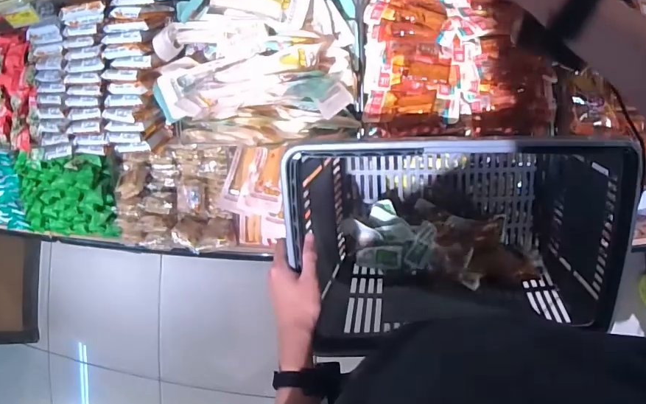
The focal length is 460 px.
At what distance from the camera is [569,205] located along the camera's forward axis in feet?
2.36

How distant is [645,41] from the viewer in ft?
0.87

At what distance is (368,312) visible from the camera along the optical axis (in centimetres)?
73.6

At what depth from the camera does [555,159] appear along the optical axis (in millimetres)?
746

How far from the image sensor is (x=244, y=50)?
625 millimetres

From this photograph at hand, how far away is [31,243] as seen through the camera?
5.294ft

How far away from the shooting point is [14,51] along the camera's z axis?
29.43 inches

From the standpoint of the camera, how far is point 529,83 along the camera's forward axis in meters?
0.59

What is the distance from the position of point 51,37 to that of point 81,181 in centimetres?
34.5

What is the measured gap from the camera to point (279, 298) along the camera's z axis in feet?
2.00

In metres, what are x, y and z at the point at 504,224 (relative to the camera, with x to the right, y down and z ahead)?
(0.342, 0.048, 0.811)

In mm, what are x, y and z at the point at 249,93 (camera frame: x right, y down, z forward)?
(-108, -154, 635)

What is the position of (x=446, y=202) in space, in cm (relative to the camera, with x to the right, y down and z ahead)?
(22.5, 0.2, 81.2)
